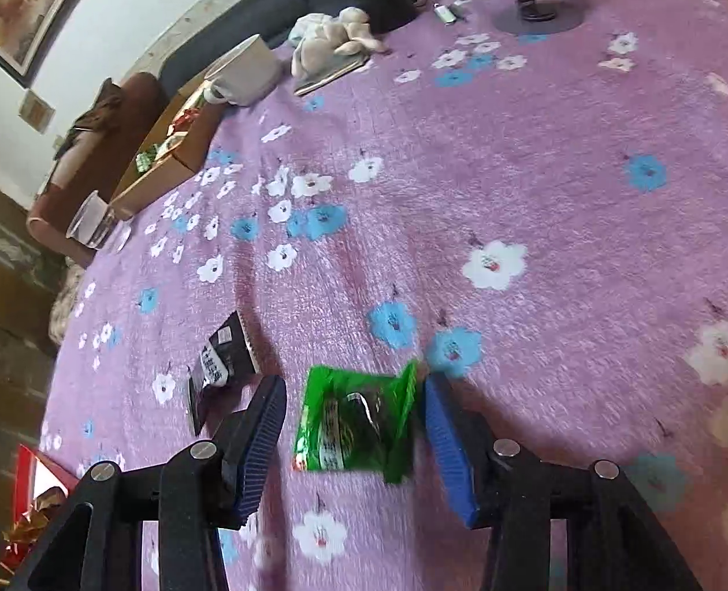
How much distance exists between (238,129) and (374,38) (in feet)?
0.567

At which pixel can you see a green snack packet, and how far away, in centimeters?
[355,425], 12.1 centimeters

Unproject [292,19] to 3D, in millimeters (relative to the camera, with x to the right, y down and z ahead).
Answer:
(-256, -1030, 1009)

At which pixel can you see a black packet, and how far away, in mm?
[222, 361], 167 mm

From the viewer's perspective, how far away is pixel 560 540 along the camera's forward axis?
3.13 inches

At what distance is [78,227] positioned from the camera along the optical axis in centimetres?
35.3

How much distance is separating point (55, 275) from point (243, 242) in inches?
134.23

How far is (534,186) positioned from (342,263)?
9.9cm

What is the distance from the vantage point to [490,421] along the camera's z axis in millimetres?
111

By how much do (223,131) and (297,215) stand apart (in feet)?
0.775

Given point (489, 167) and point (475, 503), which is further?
point (489, 167)

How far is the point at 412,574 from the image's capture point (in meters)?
0.095

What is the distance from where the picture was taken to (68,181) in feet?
3.145

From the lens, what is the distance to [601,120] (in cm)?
13.4

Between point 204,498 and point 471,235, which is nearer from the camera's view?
point 204,498

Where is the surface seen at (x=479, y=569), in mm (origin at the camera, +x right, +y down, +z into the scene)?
(39, 91, 87)

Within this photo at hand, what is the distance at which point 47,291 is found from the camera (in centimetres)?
220.7

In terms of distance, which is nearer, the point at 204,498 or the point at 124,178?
the point at 204,498

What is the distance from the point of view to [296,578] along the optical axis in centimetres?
11.1
